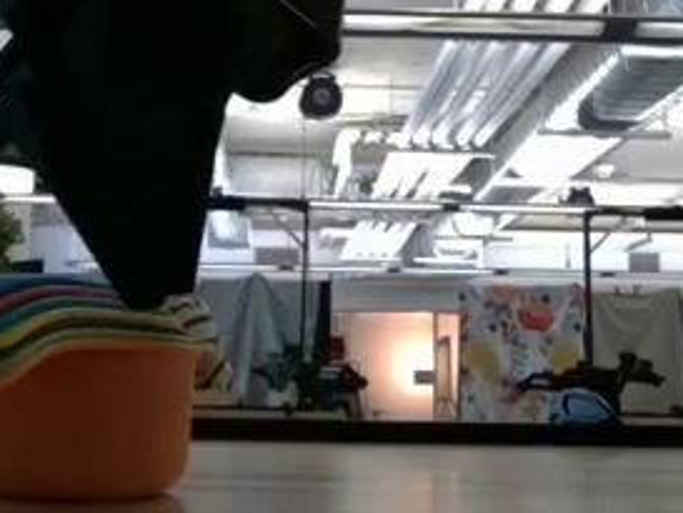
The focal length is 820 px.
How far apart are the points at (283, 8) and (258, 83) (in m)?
0.040
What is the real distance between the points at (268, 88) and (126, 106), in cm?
10.6
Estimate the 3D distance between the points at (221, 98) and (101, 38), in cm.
3.9
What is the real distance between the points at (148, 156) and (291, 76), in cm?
10.0
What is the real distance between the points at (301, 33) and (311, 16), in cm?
1.0
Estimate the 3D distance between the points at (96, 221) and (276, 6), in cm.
9.7
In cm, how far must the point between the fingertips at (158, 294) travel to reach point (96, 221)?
2.7
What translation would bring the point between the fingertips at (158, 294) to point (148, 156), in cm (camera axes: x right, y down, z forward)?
-0.1, -3.6, -1.4
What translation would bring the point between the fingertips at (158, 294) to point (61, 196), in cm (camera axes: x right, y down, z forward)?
-3.0, -2.9, 0.7
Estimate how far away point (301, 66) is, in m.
0.293
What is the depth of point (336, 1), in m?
0.276
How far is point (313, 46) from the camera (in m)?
0.282
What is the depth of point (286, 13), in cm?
26.9
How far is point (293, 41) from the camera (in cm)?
28.1
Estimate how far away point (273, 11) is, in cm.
26.9
